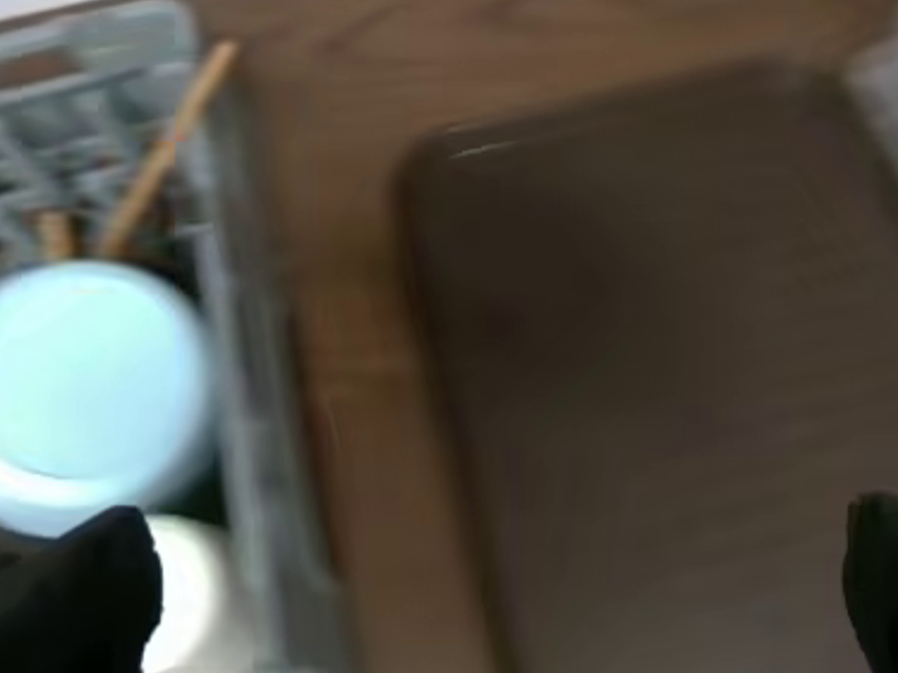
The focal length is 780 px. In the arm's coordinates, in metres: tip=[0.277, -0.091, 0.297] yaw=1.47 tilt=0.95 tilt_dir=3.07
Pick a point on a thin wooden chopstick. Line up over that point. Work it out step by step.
Thin wooden chopstick: at (223, 53)
Where the gripper would land: (508, 646)
Error right in the picture ≈ -0.139 m
Error up in the picture ≈ 0.257 m
Picture right, in the arm's axes = (cos(yaw), sin(yaw)) = (cos(1.47), sin(1.47)) = (0.101, 0.995)
Picture up, in the arm's axes = (-sin(yaw), cos(yaw)) = (-0.995, 0.101)
Move = error right × picture right + error up × picture up = -0.139 × (0.101, 0.995) + 0.257 × (-0.995, 0.101) = (-0.270, -0.112) m
New position = tip + move = (0.277, -0.091) + (-0.270, -0.112) = (0.007, -0.203) m
Distance to move = √((-0.270)² + (-0.112)²) = 0.292 m
Lined up before the move (within 0.02 m)? 0.292 ≥ 0.02, so no
